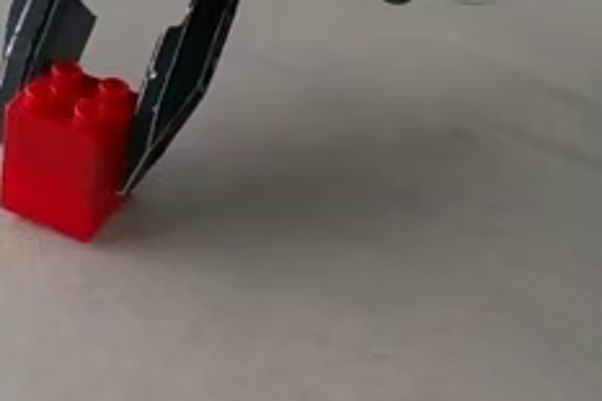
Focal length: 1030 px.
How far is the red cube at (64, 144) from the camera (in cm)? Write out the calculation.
Real span ~ 4.7 cm
Edges: (50, 228), (78, 62)
Span in the image = sqrt((78 - 50)**2 + (228 - 62)**2) = 168 px
Depth = focal length * real span / span in the image = 1030 * 4.7 / 168 = 28.8 cm
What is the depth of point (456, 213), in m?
0.319
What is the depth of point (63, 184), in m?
0.285
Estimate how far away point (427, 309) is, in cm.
28.7
